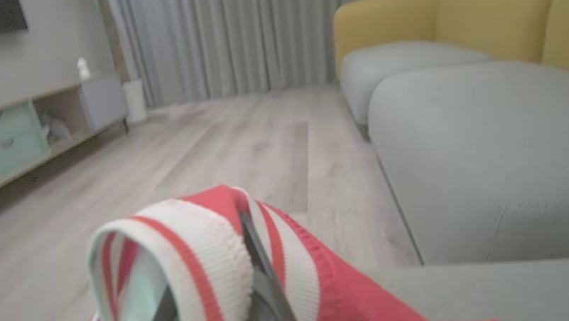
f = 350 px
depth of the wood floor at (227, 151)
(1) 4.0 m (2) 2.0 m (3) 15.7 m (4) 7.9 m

(2)

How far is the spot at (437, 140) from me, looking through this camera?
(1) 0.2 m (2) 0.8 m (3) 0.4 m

(2)

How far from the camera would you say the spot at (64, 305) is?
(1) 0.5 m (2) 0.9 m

(2)

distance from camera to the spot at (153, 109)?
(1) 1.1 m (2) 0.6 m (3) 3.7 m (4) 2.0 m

(3)

